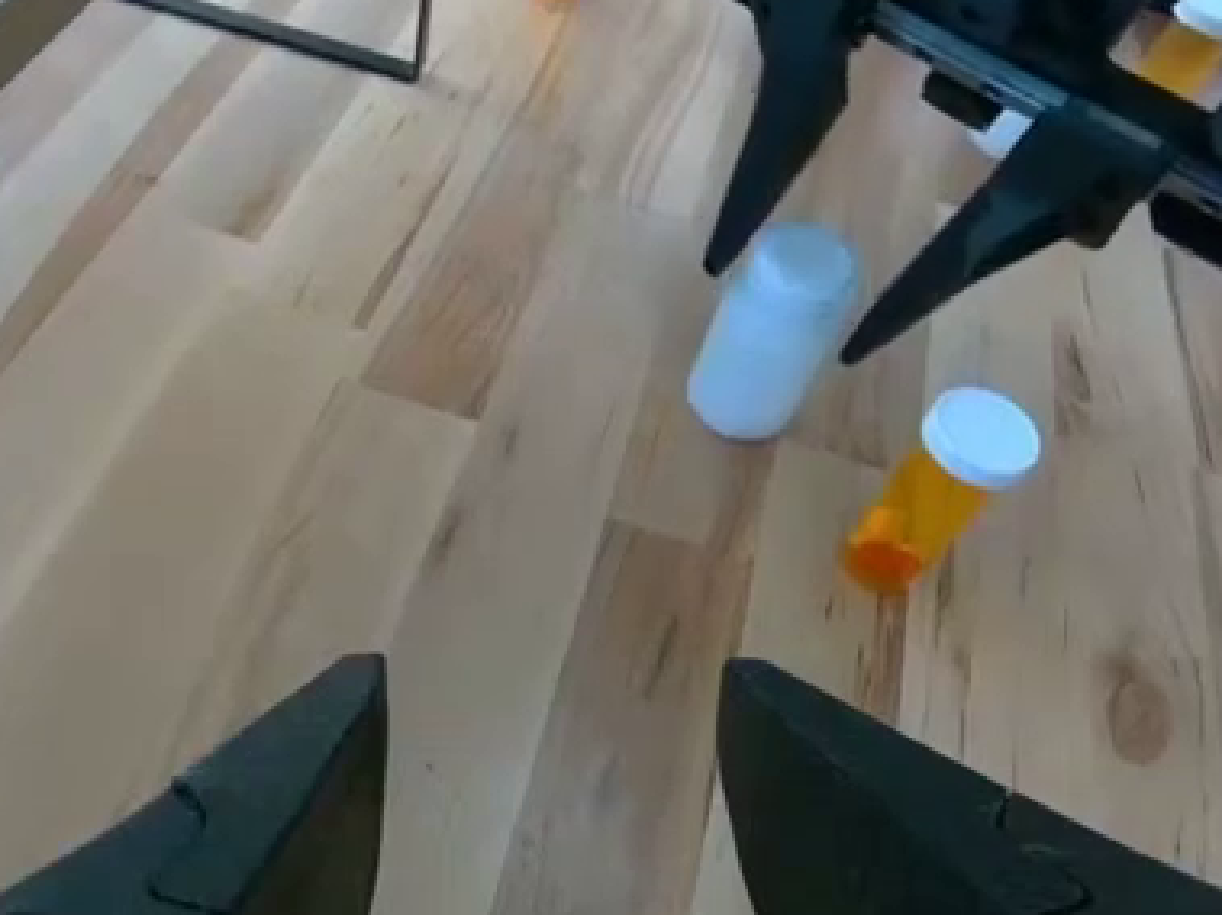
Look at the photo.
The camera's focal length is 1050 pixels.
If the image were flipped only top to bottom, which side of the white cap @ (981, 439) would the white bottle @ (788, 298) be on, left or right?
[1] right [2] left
2
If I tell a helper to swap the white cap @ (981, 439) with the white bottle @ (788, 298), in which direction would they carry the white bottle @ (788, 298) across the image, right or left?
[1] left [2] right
2
